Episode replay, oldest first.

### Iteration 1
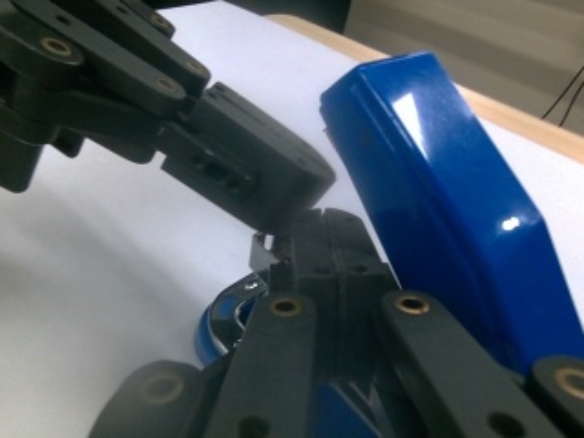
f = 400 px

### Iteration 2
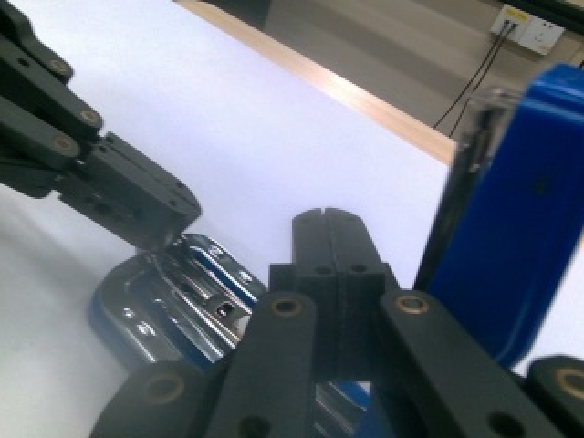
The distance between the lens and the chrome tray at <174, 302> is 5.6in.
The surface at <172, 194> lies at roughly 5.3in from the camera.
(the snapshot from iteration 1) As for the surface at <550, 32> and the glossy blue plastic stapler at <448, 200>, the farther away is the surface at <550, 32>.
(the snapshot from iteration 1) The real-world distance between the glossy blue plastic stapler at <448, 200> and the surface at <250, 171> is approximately 2.0in.
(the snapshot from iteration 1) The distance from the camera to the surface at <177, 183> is 7.8in.
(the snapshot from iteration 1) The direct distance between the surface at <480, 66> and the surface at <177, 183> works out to 51.7in.
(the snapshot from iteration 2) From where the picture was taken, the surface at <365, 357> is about 3.1in away.
